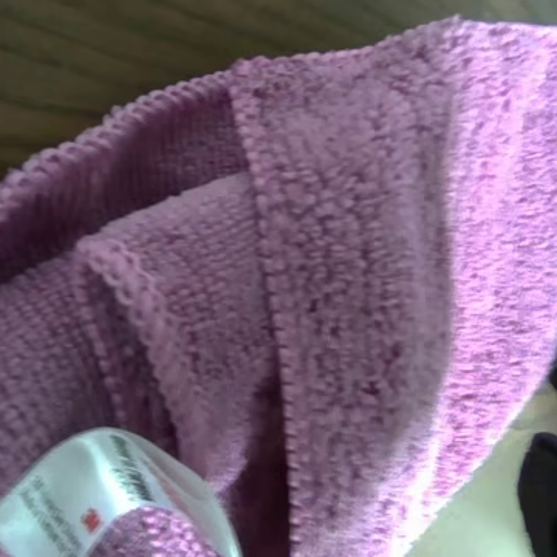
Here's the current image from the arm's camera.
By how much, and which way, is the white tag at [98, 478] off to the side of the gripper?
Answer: 2.1cm to the left.
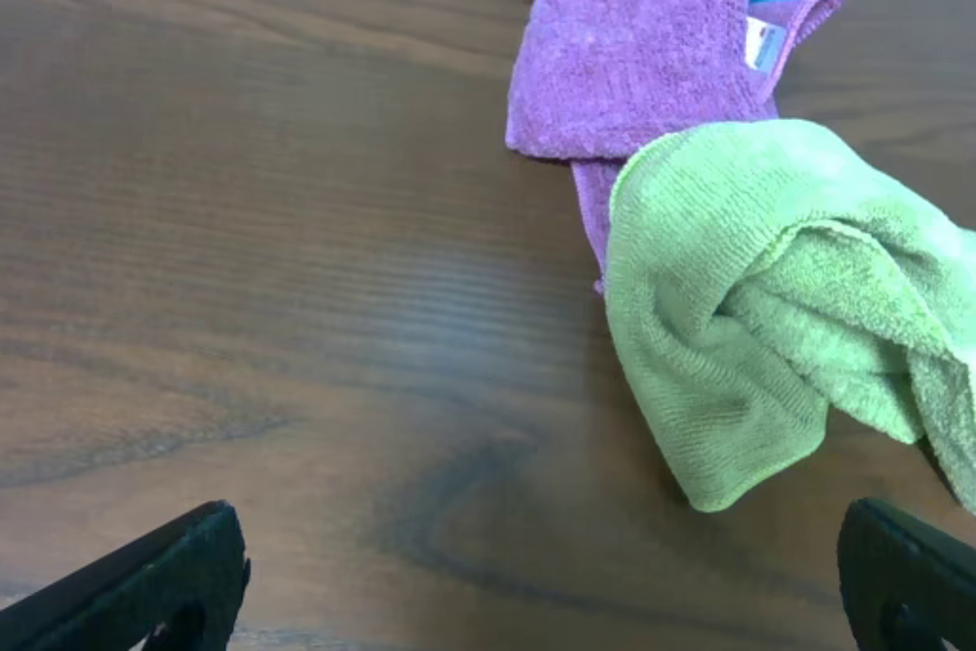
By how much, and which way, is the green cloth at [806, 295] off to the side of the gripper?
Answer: 8.1cm to the right.
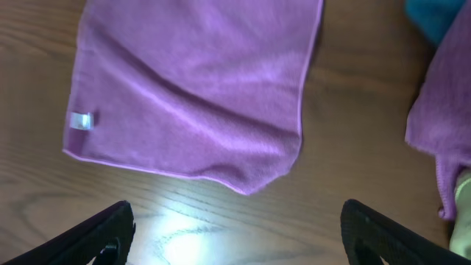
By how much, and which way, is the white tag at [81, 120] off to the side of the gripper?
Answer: 20.3cm to the left.
